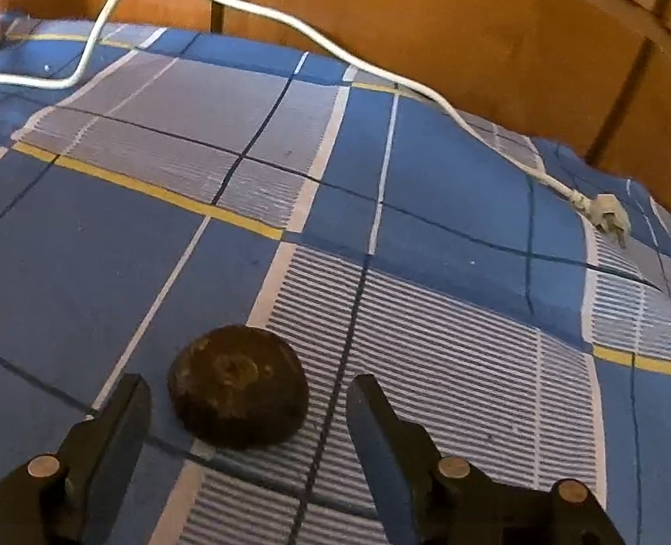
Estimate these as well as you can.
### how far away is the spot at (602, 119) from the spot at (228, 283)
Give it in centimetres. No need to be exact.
38cm

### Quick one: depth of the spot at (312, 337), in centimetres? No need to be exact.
17cm

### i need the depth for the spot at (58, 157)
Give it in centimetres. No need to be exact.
19cm

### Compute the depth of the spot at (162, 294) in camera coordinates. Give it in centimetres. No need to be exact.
16cm

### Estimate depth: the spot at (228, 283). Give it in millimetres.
174mm

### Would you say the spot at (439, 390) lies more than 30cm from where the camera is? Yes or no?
no

